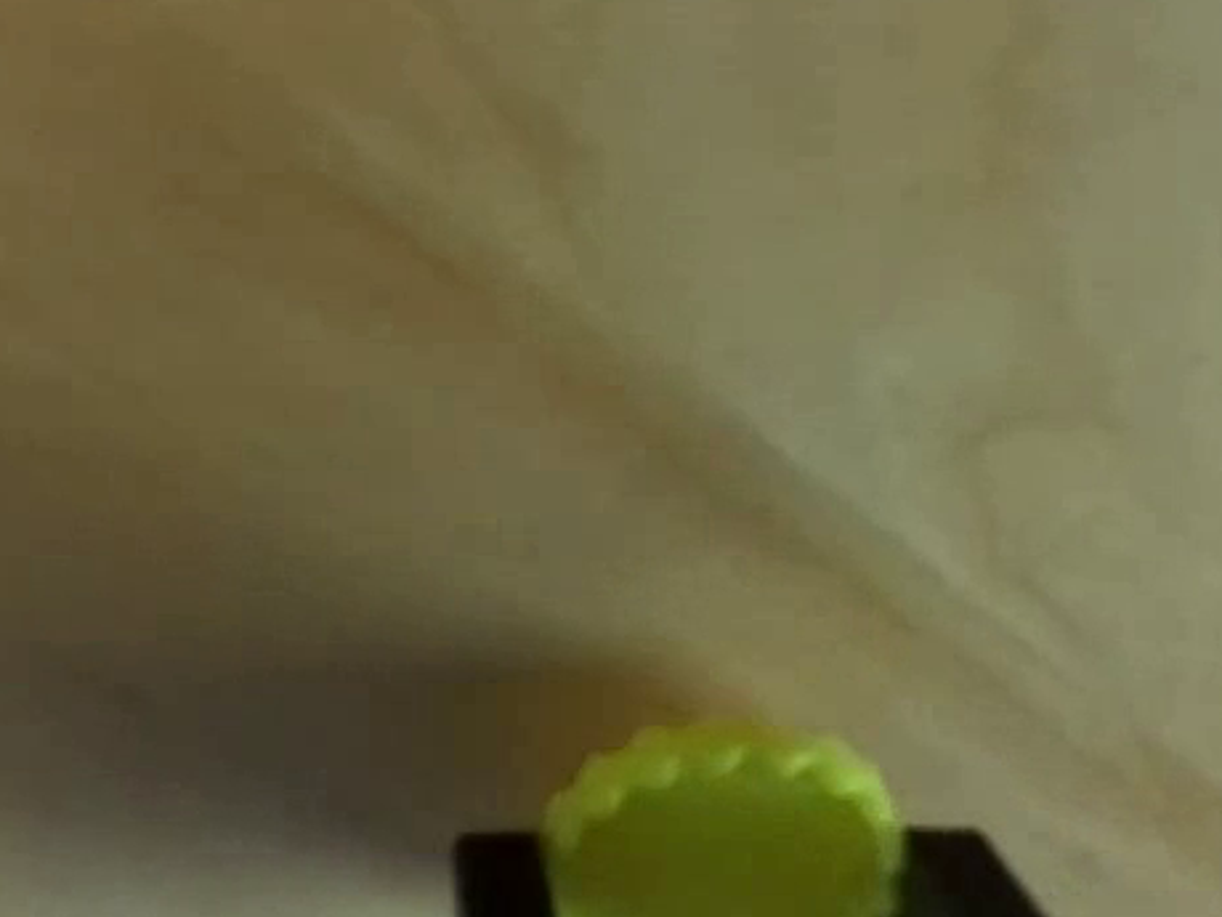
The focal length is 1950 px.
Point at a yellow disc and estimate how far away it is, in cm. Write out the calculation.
Location: (721, 873)
Edge pixels: (545, 869), (901, 869)
Span in the image = 901 − 545 = 356 px
Physical span ≈ 3.0 cm
Depth = focal length × physical span ÷ span in the image = 1950 × 3.0 ÷ 356 = 16.4 cm
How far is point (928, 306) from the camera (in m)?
0.144
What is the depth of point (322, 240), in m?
0.140
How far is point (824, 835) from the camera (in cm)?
15.8
